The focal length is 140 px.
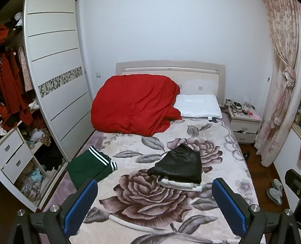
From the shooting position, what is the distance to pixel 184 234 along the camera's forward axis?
0.632m

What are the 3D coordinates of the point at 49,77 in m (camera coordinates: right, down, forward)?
(-1.408, -0.673, 1.488)

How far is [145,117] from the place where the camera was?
153.5 cm

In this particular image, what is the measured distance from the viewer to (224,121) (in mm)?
1727

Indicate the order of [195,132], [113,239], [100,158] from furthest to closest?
1. [195,132]
2. [100,158]
3. [113,239]

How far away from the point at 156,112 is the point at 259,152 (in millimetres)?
1815

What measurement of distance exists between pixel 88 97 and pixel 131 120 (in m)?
1.420

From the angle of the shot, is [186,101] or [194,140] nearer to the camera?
[194,140]

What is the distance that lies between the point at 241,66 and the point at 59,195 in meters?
2.864

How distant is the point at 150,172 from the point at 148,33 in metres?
1.959

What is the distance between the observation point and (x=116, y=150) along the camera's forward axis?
133.4 centimetres

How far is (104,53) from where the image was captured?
2108mm

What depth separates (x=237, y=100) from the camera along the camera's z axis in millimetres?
2042

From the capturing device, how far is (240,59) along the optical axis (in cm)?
171.0

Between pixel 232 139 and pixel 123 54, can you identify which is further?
pixel 123 54

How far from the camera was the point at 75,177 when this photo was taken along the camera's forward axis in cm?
98.7

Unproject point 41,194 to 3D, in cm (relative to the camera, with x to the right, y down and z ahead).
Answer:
(-157.1, 96.2, 127.8)
